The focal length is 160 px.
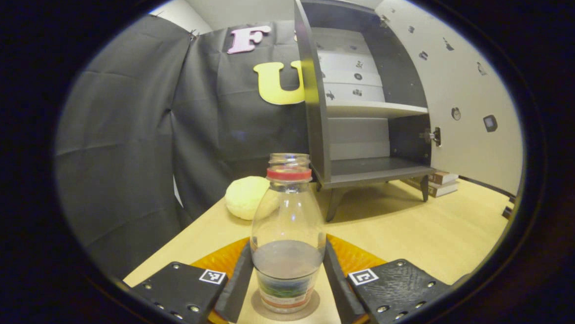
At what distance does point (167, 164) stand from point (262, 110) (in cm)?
59.1

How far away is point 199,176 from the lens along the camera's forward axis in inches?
30.41

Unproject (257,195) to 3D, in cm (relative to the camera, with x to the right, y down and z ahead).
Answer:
(-8.2, 10.3, 41.6)

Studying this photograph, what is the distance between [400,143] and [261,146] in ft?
2.06

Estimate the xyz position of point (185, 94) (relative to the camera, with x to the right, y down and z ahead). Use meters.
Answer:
(-0.598, -0.449, 0.697)

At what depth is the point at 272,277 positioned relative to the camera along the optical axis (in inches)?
3.64

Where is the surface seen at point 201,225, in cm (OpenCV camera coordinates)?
(-25.2, 21.1, 37.8)

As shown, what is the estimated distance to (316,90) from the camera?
331mm

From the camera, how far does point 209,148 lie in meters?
0.76

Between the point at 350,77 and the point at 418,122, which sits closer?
the point at 418,122

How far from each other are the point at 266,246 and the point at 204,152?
0.80 meters

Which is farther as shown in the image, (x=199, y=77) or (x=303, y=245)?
(x=199, y=77)

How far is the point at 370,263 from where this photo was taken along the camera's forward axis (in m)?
0.07

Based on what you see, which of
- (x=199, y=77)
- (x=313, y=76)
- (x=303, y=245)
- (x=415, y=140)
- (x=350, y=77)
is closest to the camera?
(x=303, y=245)

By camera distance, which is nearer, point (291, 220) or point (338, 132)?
point (291, 220)

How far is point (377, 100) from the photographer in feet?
1.87

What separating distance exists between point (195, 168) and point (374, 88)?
3.325 ft

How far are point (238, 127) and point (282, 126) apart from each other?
216 millimetres

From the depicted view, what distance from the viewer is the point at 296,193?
106 mm

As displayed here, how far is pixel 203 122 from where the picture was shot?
29.07 inches

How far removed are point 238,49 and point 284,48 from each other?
29.0 cm

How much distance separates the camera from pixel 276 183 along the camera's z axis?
0.362ft

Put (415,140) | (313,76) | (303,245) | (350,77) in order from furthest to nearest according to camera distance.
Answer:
(350,77)
(415,140)
(313,76)
(303,245)
